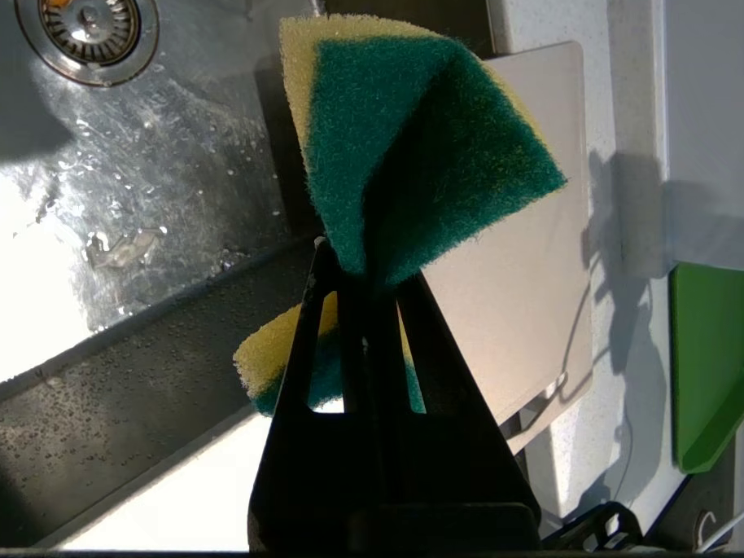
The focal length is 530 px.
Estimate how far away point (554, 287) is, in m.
0.516
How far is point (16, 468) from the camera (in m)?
0.358
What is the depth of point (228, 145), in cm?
53.8
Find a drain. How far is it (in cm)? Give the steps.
Pixel: (88, 17)
Edges: (23, 28), (157, 28)
Span in the image = 157 - 23 = 134 px
Real span ≈ 11.1 cm
Depth = focal length × real span / span in the image = 530 × 11.1 / 134 = 43.9 cm
